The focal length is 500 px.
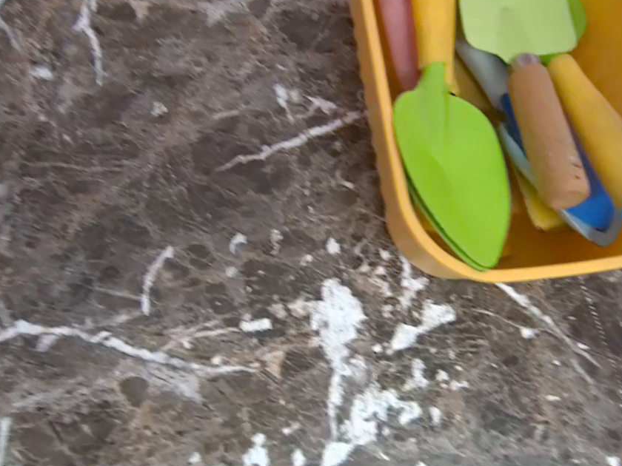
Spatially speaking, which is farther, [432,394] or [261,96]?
[261,96]

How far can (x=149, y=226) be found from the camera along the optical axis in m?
0.309

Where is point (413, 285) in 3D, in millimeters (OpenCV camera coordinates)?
(64, 31, 326)

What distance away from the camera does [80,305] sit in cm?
29.2

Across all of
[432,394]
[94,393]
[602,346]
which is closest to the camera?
[94,393]

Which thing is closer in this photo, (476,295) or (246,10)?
(476,295)

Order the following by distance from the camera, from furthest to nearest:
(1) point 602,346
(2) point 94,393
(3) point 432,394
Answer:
(1) point 602,346
(3) point 432,394
(2) point 94,393

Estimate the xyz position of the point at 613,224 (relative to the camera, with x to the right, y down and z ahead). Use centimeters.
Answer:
(16.7, -0.4, 29.1)

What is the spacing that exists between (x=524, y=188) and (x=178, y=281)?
0.219m

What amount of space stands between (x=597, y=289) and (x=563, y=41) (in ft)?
0.498

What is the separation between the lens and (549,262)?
31.3 centimetres

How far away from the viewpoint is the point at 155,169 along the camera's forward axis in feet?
1.044

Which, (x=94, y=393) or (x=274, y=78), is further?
(x=274, y=78)

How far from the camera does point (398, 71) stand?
1.020 feet

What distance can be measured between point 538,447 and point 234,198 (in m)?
0.237

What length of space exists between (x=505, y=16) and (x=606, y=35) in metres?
0.062

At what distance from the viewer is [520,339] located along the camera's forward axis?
12.92 inches

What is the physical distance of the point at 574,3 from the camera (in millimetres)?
329

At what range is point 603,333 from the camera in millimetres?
338

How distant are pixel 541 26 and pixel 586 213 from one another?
0.372 feet

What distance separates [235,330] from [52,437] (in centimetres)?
11.7

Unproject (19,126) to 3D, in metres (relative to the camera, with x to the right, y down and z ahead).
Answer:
(-0.191, -0.065, 0.311)

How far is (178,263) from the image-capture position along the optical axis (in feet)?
1.007
